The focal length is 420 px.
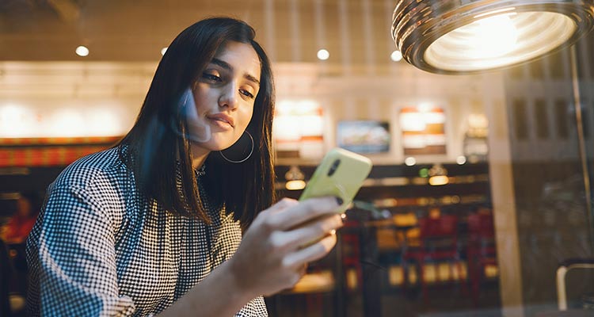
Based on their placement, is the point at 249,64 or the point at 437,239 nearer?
the point at 249,64

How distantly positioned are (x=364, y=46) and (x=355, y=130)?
1.38 m

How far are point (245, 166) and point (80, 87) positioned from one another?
0.76m

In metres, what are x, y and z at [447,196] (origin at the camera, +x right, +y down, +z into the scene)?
(1.13, 0.28, 3.15)

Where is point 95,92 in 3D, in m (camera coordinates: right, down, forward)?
(-0.62, -0.20, 1.29)

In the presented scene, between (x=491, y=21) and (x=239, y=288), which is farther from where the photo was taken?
(x=491, y=21)

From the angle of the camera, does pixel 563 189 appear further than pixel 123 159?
Yes

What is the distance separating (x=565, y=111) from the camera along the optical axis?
2.49 m

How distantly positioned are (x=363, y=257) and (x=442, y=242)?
49.4 inches

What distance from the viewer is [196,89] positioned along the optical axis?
2.19 ft

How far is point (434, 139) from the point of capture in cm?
283

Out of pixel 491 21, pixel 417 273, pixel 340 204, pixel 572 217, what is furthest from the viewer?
pixel 417 273

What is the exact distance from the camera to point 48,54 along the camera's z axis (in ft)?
4.47

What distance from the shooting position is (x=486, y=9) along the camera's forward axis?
728 mm

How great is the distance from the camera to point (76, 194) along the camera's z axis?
604 millimetres

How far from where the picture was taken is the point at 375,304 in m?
2.24

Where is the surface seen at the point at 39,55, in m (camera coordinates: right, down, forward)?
(-0.90, -0.36, 1.46)

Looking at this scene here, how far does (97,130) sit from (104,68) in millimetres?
192

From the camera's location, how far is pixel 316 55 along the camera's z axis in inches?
88.0

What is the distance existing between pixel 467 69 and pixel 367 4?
6.48 ft

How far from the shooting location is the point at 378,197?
2809mm

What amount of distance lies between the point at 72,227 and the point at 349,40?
259cm

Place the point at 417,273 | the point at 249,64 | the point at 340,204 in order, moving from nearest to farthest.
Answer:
1. the point at 340,204
2. the point at 249,64
3. the point at 417,273
